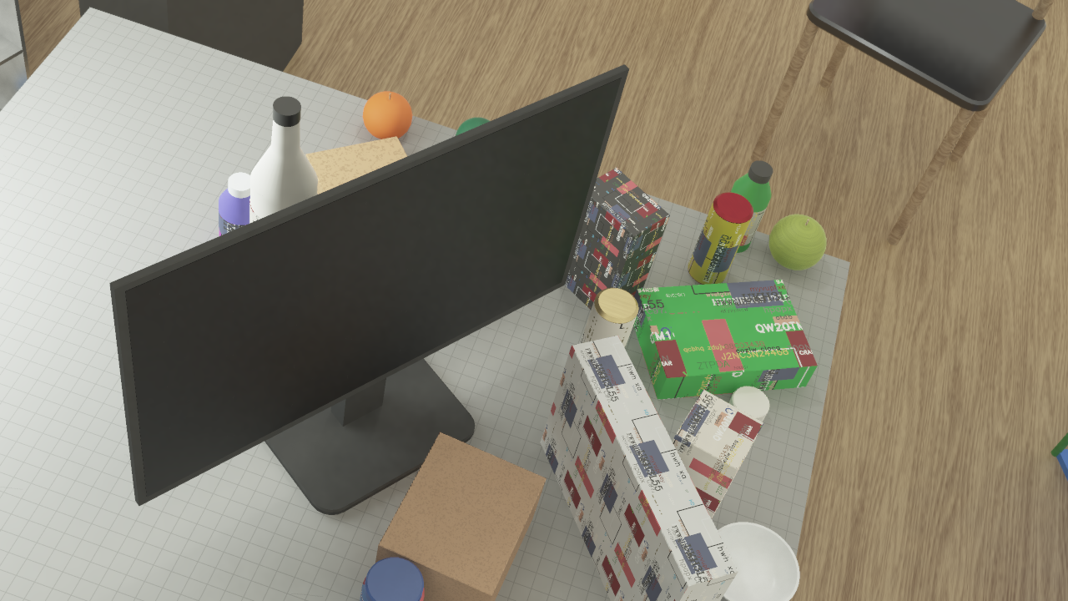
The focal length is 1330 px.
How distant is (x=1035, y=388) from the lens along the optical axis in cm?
293.1

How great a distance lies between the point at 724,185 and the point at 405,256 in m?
1.930

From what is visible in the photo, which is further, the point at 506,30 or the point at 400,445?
the point at 506,30

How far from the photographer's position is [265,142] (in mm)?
1810

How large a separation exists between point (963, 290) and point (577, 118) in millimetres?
1969

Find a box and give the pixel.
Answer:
(630, 484)

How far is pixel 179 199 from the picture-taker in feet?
5.644

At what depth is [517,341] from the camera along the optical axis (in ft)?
5.479

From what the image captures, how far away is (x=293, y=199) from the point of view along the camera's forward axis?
149.9cm

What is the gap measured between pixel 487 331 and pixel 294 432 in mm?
286

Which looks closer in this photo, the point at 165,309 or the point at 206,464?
the point at 165,309

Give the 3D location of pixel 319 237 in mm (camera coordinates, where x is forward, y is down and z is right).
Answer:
(1215, -57, -196)

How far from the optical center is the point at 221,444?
1366mm

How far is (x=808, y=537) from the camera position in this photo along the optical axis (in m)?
2.588

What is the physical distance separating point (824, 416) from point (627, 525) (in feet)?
4.887

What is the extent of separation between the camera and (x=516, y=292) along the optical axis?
1.558 m

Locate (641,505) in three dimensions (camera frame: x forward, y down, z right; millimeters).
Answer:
(1340, 206, 108)

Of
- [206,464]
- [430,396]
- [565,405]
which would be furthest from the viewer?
[430,396]
